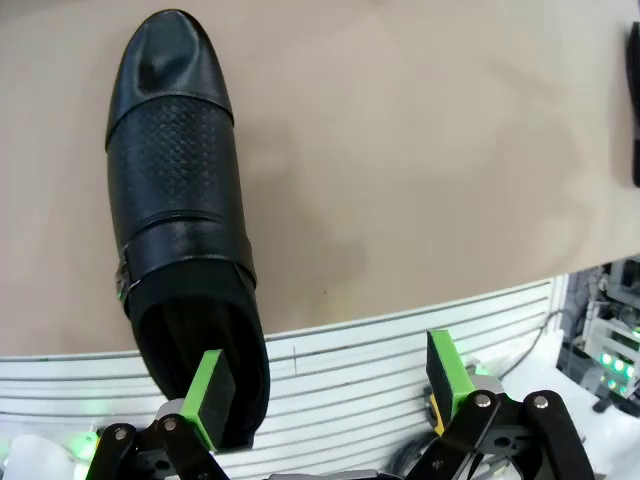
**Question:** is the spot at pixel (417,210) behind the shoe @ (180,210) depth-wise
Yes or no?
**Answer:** Yes

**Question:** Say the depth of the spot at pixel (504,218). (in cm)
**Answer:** 32.8 cm

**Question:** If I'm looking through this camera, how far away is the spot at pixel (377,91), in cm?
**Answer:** 26.2 cm

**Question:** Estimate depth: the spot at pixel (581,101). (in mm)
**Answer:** 334 mm

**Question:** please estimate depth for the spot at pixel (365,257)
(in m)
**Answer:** 0.291 m

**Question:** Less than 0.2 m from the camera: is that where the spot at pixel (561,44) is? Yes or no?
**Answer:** No

